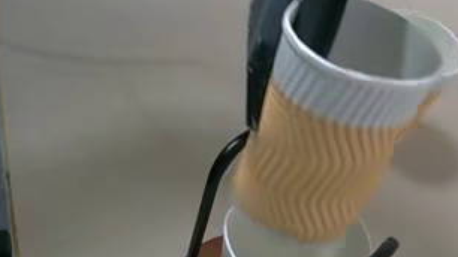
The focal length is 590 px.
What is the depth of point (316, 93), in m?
0.190
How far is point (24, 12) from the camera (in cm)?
43.9
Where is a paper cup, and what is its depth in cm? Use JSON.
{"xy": [336, 111], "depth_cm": 19.3}
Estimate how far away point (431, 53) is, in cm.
21.4
